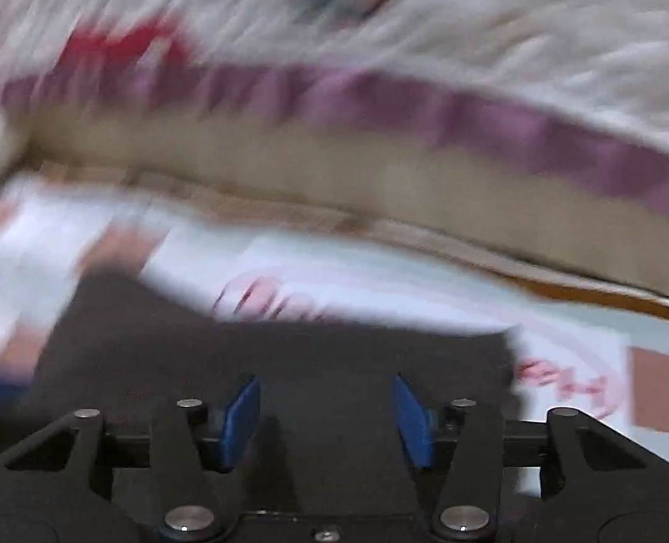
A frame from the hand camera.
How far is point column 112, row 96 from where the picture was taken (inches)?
14 in
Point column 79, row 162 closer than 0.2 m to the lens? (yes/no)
No
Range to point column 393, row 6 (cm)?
25 cm
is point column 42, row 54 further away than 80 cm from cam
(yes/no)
No
